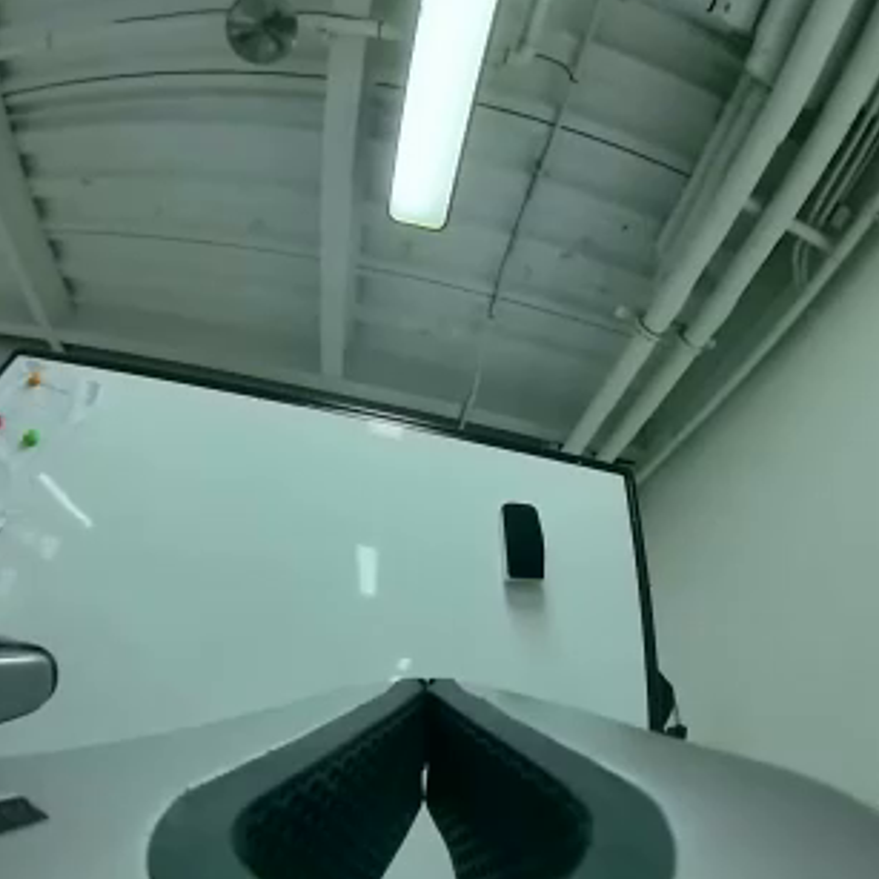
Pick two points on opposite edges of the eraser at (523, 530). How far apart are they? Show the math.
Actual size ≈ 11.4 cm
Endpoints: (523, 502), (523, 582)
Size in pixels = 582 − 502 = 80 px
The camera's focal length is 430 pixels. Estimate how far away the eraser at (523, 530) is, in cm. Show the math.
Depth = focal length × actual size ÷ size in pixels = 430 × 11.4 ÷ 80 = 61.3 cm
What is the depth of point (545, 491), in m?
0.684
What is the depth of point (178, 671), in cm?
43.6
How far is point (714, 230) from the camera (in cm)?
108.6
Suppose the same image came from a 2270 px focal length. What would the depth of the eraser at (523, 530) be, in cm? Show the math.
Depth = focal length × actual size ÷ size in pixels = 2270 × 11.4 ÷ 80 = 323.5 cm
